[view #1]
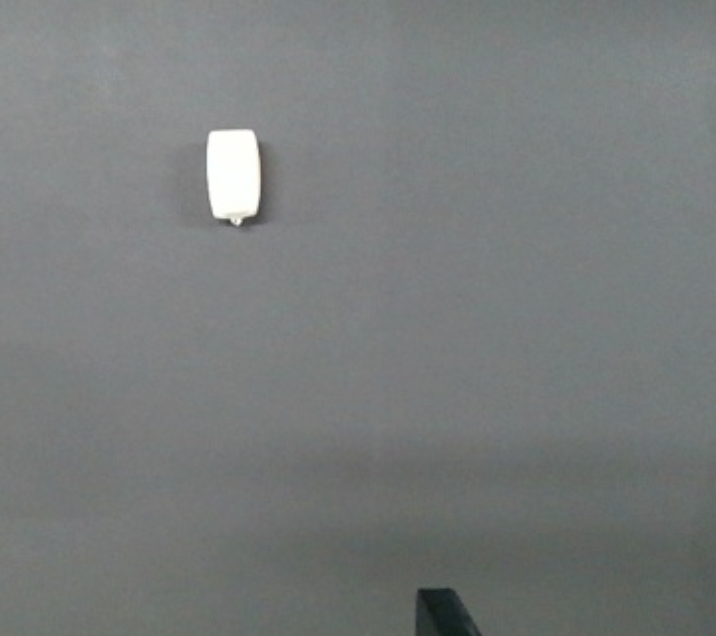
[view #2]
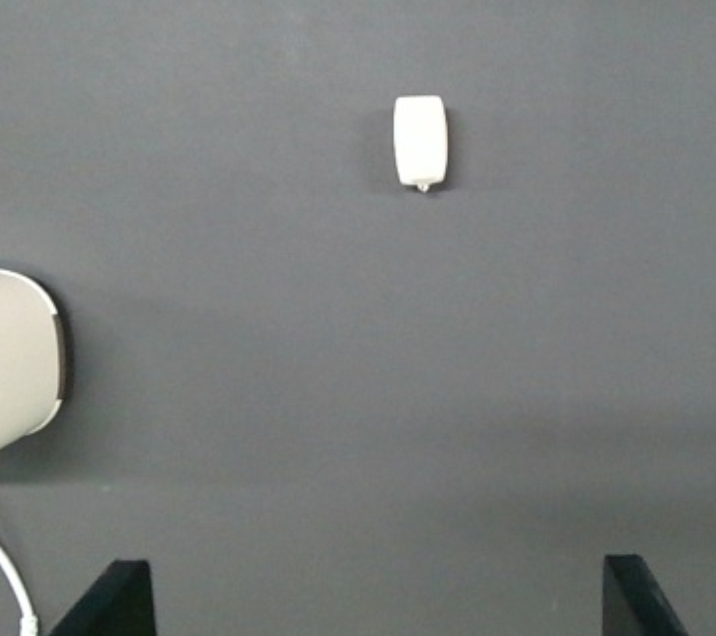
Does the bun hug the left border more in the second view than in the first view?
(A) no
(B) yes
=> A
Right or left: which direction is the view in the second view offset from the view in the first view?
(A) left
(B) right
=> A
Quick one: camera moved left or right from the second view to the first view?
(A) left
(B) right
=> B
